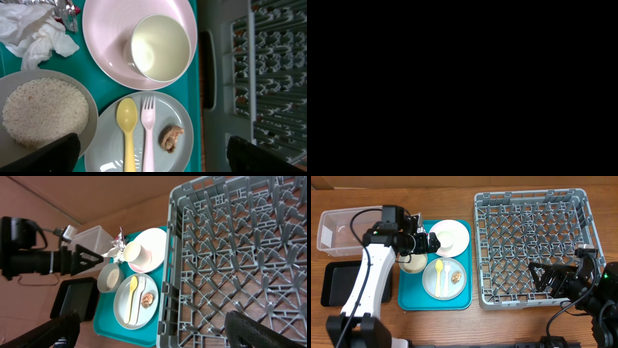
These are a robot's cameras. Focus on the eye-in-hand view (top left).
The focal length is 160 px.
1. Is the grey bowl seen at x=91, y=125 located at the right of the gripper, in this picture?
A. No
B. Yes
A.
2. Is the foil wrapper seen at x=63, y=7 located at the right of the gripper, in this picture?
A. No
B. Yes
A.
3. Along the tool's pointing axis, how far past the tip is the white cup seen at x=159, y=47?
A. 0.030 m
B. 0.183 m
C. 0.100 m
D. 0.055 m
B.
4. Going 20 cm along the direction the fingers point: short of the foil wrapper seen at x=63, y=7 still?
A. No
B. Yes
A.
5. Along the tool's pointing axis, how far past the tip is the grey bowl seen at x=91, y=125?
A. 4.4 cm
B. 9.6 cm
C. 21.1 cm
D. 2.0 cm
B.
